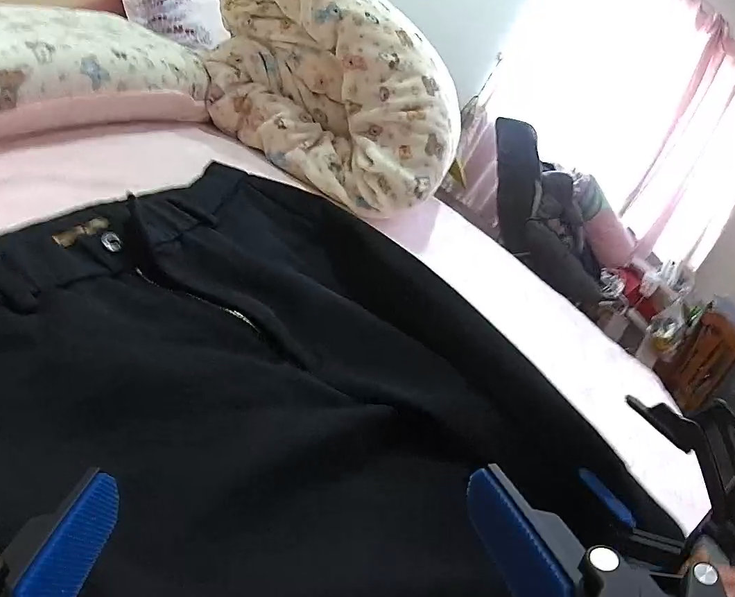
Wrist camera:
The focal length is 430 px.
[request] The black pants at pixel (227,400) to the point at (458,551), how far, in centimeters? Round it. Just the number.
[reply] 16
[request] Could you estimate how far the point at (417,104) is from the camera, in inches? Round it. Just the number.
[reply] 23
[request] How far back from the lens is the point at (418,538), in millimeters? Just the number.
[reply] 202
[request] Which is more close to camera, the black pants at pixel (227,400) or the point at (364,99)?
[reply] black pants at pixel (227,400)
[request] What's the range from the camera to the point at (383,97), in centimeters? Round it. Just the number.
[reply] 59
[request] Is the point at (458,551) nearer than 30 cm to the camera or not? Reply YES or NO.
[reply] YES.
